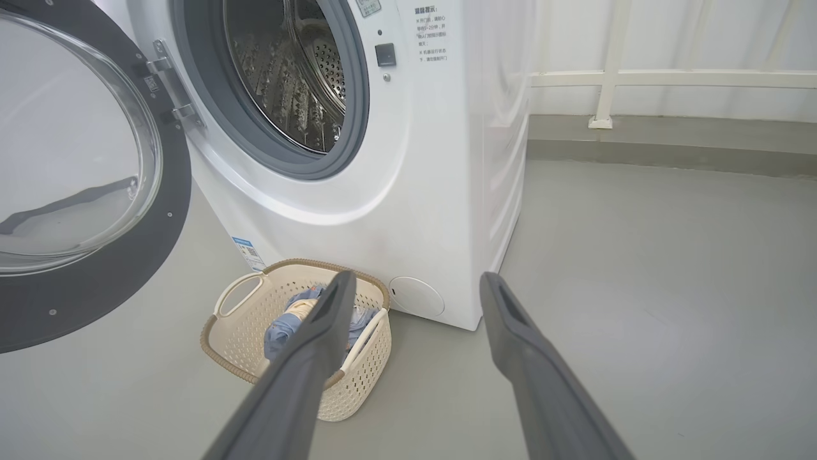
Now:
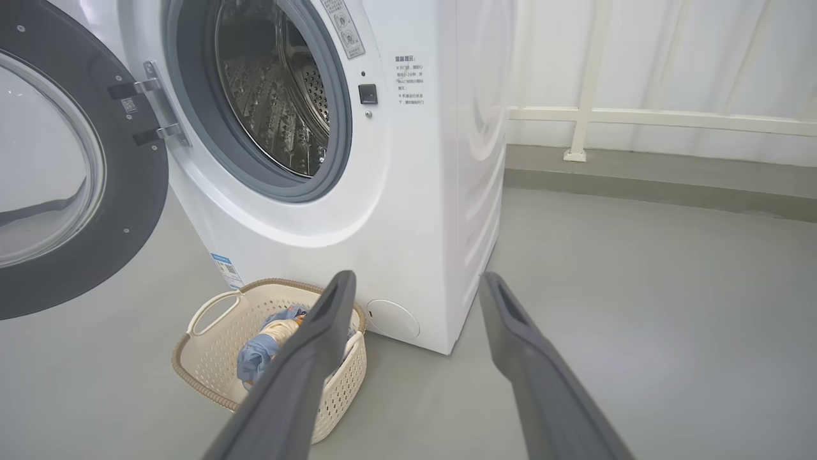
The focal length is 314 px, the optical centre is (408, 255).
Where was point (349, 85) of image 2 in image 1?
[365, 47]
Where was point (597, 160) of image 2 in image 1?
[625, 126]
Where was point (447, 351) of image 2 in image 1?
[472, 327]
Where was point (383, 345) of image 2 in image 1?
[408, 323]
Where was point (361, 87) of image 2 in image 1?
[378, 47]
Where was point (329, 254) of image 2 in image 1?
[348, 232]
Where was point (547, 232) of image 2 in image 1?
[573, 204]
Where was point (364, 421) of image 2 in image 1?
[392, 397]
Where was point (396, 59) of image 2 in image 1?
[415, 11]
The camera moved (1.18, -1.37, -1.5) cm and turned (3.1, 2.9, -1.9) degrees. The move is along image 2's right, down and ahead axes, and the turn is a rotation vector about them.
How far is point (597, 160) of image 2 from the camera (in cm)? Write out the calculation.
Same point in image 1: (625, 126)
Lens distortion: small
Corrected for the turn = (625, 126) rotated by (-3.1, -2.9, 1.9) degrees = (602, 156)
Disparity in x = 602 − 597 = 5 px, too small to triangulate
Depth by eye ≈ 114.0 cm
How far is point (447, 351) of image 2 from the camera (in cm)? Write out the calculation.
Same point in image 1: (472, 327)
Lens distortion: small
Corrected for the turn = (472, 327) rotated by (-3.1, -2.9, 1.9) degrees = (454, 346)
Disparity in x = 454 − 447 = 7 px, too small to triangulate
Depth by eye ≈ 58.4 cm
